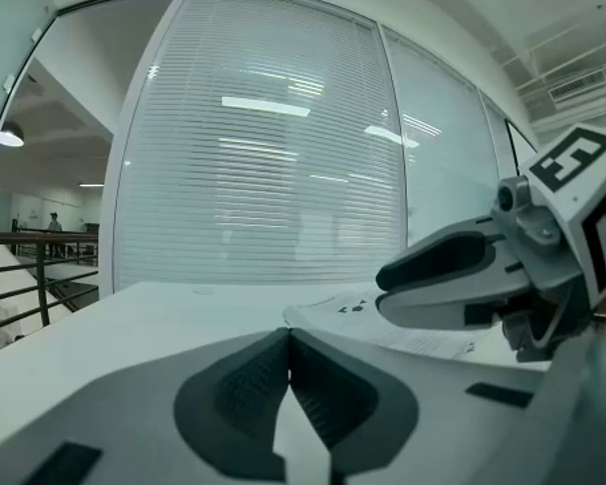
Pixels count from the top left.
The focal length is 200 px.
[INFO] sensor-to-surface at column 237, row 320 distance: 33cm
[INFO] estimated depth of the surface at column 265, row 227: 62cm
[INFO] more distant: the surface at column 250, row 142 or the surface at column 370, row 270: the surface at column 370, row 270
